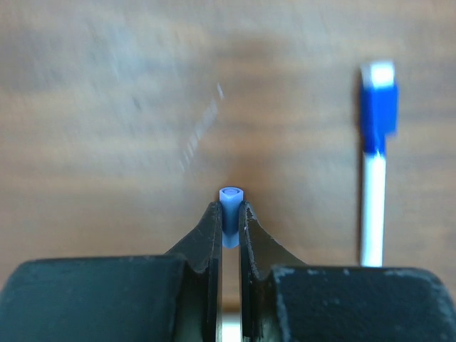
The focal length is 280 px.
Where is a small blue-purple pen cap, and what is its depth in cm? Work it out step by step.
Location: (230, 196)
Edges: (231, 187), (231, 247)
Apparent size = 247 − 187 = 60 px
Actual size ≈ 3.2 cm
Distance from the camera = focal length × actual size / apparent size = 280 × 3.2 / 60 = 14.9 cm
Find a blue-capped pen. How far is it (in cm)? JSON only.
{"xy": [379, 92], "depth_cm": 11.8}
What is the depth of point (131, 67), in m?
0.133
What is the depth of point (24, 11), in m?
0.127
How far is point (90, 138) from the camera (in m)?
0.146
